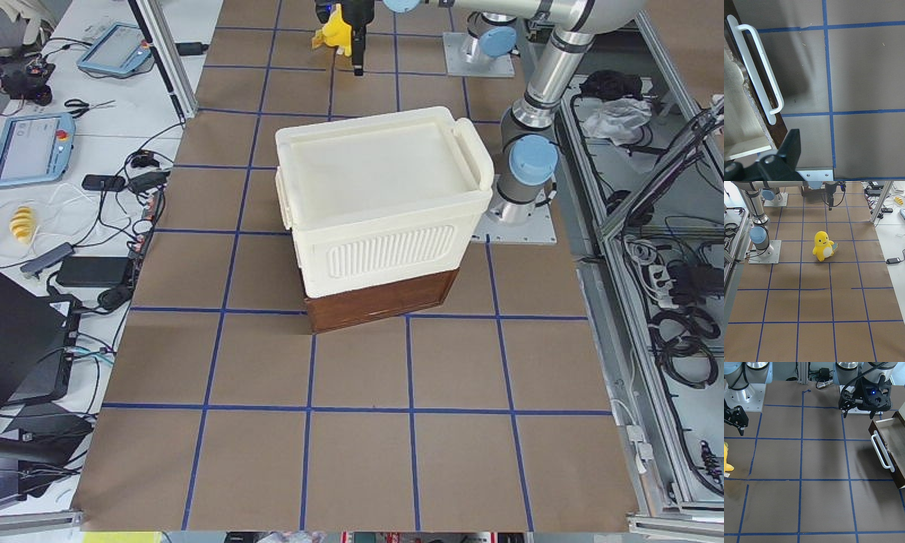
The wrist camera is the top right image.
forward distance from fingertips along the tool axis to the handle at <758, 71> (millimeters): 168
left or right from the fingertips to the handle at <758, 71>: left
